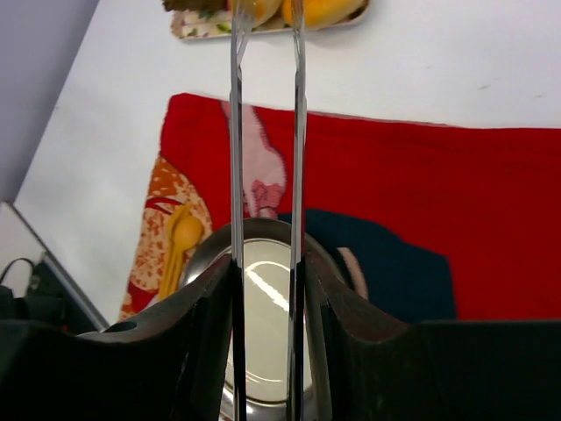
**Question:** depth from camera for the surface at (521, 124)
I need it in centimetres. Return JSON.
**Answer:** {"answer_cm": 30.0}

**Question:** I want to know how far the surface at (441, 161) is from the camera. I need it in centimetres. Return JSON.
**Answer:** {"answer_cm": 32.3}

**Question:** Range to the surface at (347, 334)? I need it in centimetres. Return JSON.
**Answer:** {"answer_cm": 6.3}

**Question:** Work out how far the surface at (42, 245) is from the camera's viewpoint. I need it in centimetres. Return JSON.
**Answer:** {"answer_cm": 61.8}

